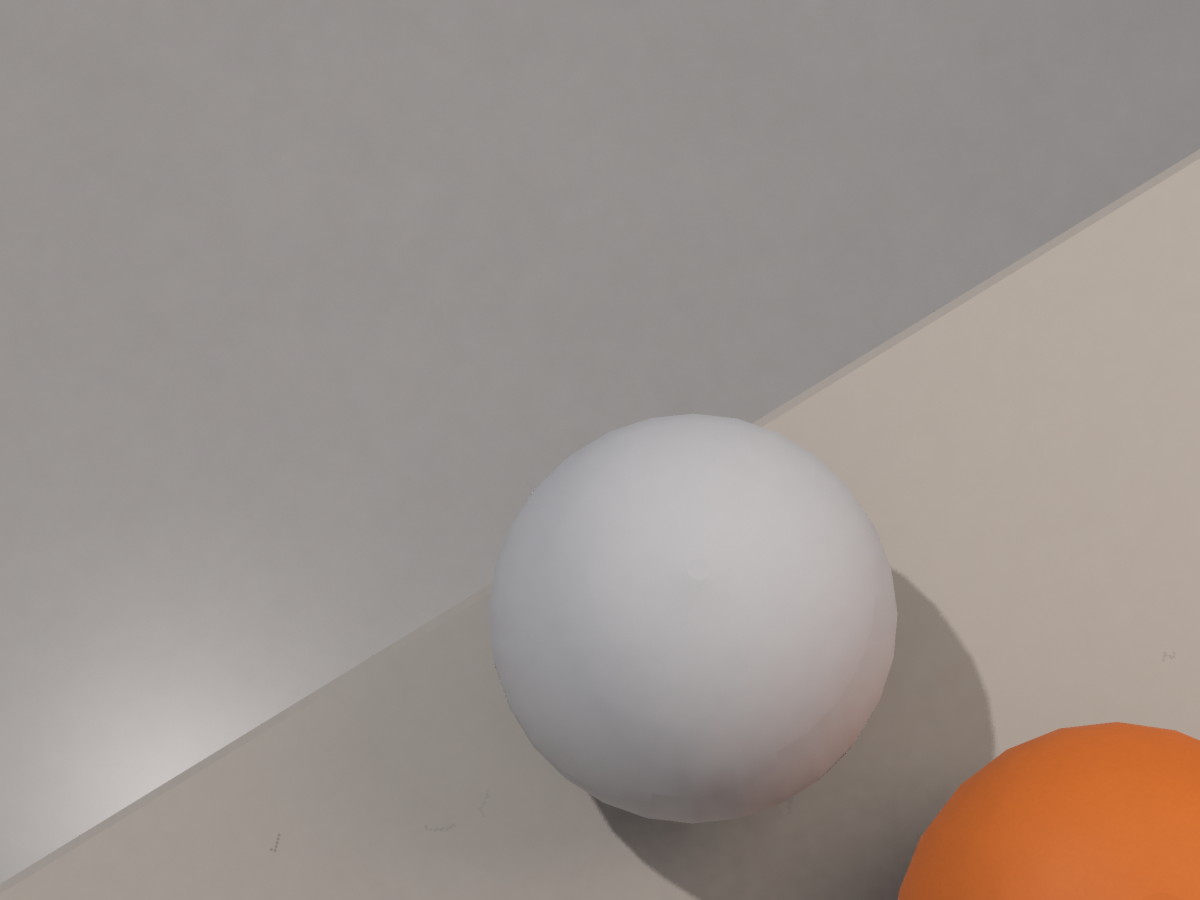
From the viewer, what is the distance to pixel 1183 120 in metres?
1.304

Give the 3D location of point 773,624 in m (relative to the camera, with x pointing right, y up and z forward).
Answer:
(0.026, -0.027, 0.395)

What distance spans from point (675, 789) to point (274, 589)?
85.0cm

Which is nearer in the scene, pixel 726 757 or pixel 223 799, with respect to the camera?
pixel 726 757

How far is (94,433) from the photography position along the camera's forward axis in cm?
126.0

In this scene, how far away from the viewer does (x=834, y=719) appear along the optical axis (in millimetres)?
405

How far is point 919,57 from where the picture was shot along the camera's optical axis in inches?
51.76

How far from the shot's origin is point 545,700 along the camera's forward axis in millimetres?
406

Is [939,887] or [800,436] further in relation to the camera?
[800,436]

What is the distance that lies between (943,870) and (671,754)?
4.5 centimetres

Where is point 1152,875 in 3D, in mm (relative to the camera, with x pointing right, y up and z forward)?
(81, -63, 382)

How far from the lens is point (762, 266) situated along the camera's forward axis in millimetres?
1283

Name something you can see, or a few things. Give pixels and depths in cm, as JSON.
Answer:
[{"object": "ball", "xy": [692, 618], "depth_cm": 39.3}]

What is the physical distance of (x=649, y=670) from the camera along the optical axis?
0.394m

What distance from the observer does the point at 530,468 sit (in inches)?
49.38

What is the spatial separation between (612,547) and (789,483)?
0.030 metres

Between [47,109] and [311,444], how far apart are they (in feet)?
0.736

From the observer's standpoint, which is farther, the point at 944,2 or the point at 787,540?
the point at 944,2
